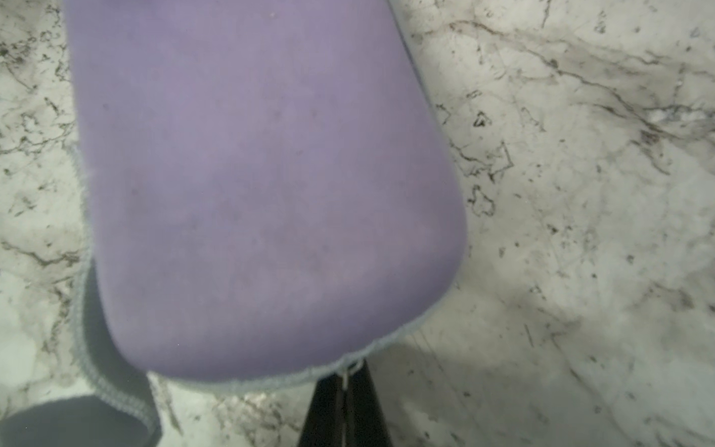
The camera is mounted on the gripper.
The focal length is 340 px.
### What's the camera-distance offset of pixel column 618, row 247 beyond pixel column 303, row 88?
approximately 1.0 in

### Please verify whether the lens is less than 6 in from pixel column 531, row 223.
yes

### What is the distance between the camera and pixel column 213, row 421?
approximately 4.1 in

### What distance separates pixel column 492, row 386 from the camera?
approximately 4.1 in

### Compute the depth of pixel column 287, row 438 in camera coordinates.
approximately 4.1 in

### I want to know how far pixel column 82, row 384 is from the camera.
approximately 4.2 in

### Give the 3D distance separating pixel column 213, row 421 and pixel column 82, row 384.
approximately 1.7 in

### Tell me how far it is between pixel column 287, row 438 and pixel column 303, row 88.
approximately 3.6 in

